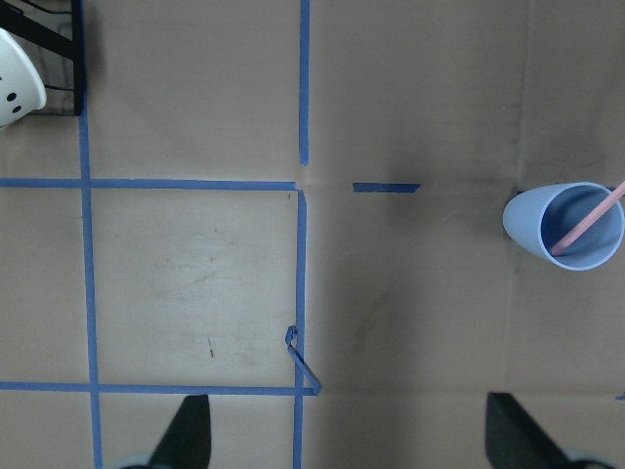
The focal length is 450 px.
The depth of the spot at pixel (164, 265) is 510 mm.
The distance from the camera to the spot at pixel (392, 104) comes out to 486 mm.
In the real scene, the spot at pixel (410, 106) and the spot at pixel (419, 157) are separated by 55 mm, point to point.
